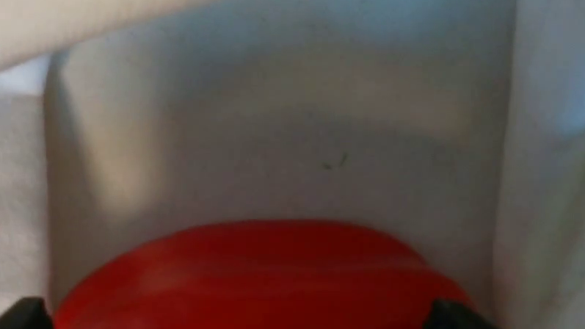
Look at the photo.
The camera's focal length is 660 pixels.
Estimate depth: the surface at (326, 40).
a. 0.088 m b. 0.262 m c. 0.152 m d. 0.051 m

c

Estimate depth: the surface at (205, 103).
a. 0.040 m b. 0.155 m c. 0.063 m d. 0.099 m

b

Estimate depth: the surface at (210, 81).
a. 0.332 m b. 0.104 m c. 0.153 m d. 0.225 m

c

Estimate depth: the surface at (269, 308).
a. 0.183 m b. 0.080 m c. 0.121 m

c

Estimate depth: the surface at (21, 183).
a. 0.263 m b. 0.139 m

b

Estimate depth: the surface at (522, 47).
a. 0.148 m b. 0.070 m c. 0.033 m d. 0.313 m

a

